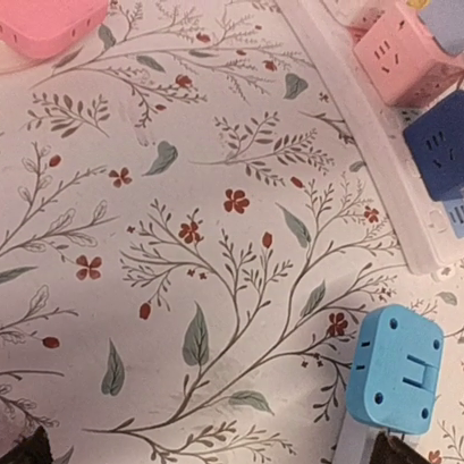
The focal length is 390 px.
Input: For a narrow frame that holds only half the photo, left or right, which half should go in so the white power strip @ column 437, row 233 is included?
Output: right
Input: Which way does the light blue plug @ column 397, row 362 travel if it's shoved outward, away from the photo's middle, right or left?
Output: right
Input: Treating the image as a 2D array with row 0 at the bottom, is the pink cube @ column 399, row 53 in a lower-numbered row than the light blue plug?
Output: no
